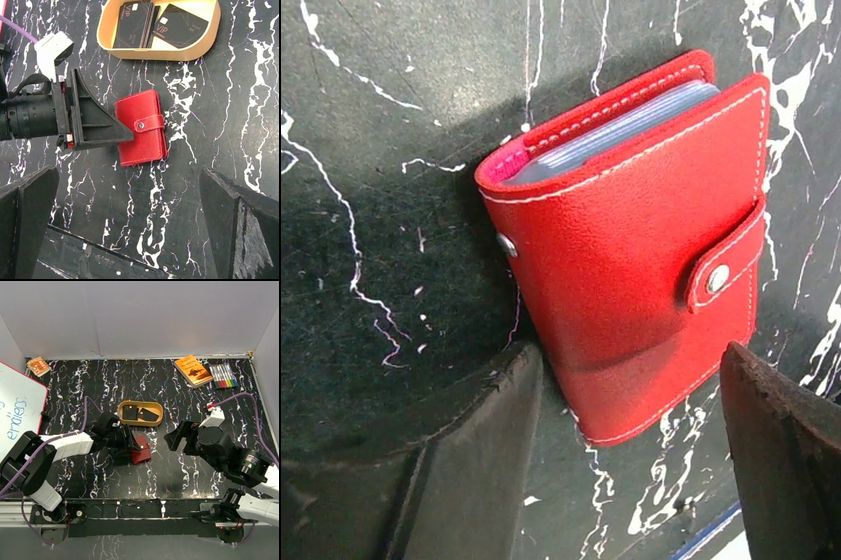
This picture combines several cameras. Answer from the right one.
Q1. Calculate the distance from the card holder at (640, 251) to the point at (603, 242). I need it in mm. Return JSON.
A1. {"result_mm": 13}

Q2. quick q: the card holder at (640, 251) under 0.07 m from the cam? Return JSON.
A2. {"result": false}

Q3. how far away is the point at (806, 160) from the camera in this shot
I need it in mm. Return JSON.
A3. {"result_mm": 187}

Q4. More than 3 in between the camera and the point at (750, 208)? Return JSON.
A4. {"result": true}

